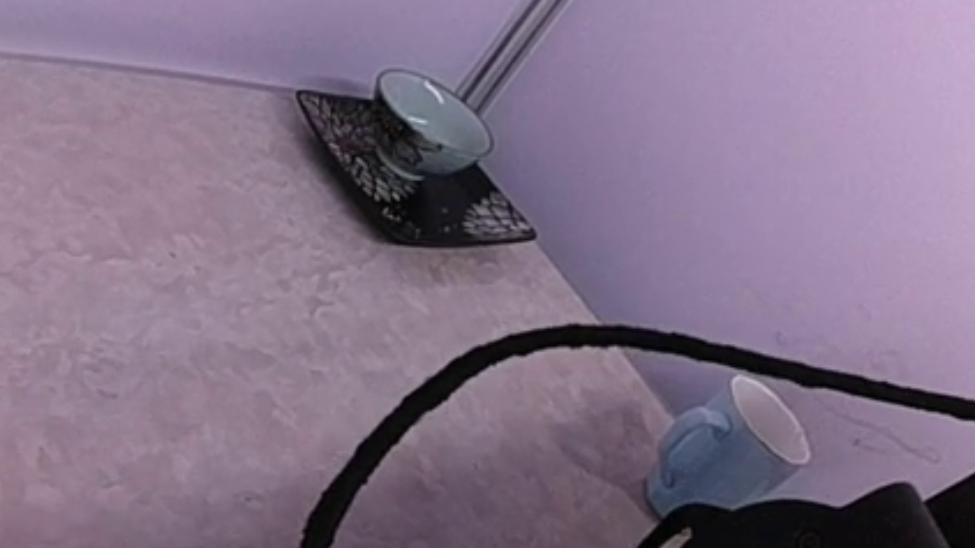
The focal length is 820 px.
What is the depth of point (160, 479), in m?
0.37
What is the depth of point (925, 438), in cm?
67.5
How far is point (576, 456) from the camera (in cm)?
59.8
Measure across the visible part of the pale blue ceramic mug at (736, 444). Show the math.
True size ≈ 12.7 cm
Opposite edges: (651, 505), (787, 409)
Size in the image = √((787 - 651)² + (505 - 409)²) = 166 px
